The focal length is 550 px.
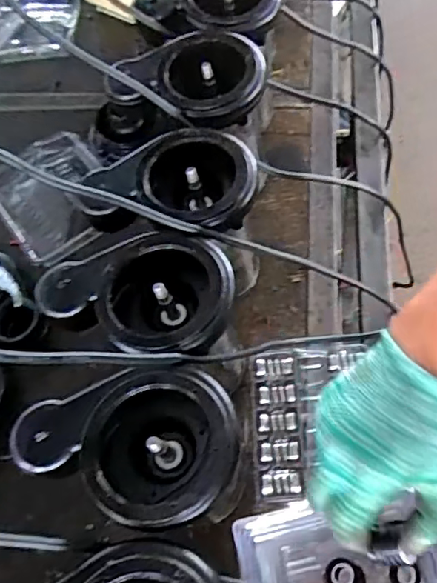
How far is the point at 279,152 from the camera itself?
74.7cm

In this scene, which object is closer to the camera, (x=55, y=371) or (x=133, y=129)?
(x=55, y=371)

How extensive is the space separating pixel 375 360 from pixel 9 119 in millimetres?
704

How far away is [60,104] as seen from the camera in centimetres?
84.1

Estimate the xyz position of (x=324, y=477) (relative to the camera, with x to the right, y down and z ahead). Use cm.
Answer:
(6.9, 11.9, 34.7)

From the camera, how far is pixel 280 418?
566mm

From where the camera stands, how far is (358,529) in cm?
33.2

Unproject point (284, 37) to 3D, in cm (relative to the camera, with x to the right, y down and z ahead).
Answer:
(9.9, -37.4, 81.6)

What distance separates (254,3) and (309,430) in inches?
18.76

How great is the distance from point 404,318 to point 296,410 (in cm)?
23.4

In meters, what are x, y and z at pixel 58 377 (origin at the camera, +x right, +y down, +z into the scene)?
(-0.179, 0.098, 0.650)

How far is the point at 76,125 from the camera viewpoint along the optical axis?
0.85 m

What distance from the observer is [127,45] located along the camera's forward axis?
0.93 m

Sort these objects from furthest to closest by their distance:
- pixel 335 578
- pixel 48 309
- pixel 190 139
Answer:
pixel 190 139 → pixel 48 309 → pixel 335 578

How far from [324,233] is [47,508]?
440mm

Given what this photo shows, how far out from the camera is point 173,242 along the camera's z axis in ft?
1.62

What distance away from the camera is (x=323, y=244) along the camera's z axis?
26.69 inches

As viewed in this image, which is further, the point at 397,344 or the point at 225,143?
the point at 225,143

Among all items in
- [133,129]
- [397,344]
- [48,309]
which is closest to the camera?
[397,344]

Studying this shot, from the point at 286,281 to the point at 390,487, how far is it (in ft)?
1.20

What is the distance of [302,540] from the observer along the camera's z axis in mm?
420

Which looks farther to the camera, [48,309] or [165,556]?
[48,309]

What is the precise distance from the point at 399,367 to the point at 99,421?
22.5cm
